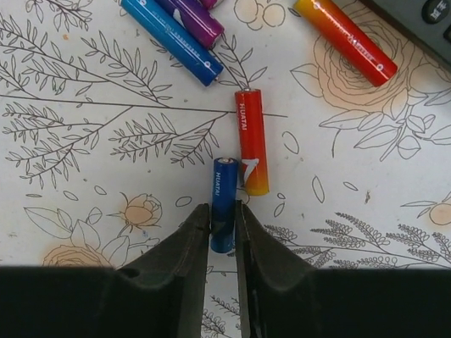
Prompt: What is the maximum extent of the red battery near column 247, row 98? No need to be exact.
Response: 4 cm

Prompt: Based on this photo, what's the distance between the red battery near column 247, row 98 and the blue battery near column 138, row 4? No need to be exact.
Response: 5 cm

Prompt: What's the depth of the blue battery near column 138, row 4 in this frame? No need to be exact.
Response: 12 cm

